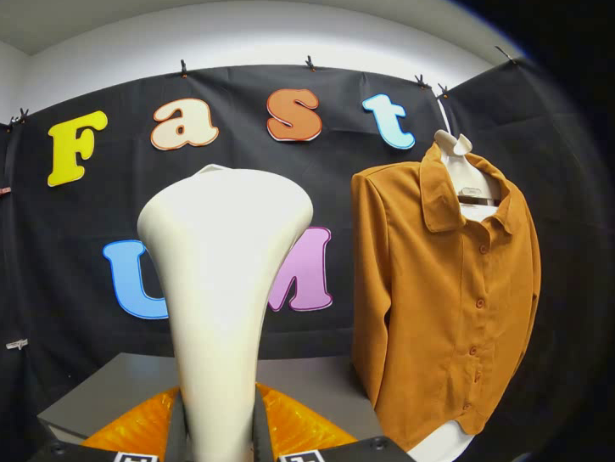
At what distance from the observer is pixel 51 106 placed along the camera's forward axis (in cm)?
69.6

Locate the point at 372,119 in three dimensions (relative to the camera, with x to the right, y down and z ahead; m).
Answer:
(0.298, -0.515, 1.034)

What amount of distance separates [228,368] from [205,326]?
0.023m

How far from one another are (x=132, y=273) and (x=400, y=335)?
2.725ft

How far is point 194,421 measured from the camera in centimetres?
8.5

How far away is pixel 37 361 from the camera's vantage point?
605 millimetres

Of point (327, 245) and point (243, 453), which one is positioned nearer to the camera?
point (243, 453)

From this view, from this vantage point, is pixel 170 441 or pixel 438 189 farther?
pixel 438 189

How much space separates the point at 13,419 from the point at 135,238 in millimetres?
1107

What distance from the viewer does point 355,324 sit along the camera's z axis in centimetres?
45.6

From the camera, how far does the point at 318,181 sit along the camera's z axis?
3.138 feet

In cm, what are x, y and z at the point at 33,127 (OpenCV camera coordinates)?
(-107.5, -59.5, 67.0)

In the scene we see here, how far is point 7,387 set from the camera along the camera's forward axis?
1.311ft

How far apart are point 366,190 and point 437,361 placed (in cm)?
33.9

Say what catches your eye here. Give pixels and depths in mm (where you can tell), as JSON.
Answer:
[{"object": "cream steamer", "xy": [222, 307], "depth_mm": 107}, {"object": "pale hanger", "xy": [464, 172]}, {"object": "grey bench", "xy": [112, 387], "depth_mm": 330}, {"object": "brown buttoned shirt", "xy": [443, 290], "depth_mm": 404}]

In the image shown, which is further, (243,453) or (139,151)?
(139,151)

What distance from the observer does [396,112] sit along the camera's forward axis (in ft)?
3.490

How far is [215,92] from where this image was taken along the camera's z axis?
90.2cm
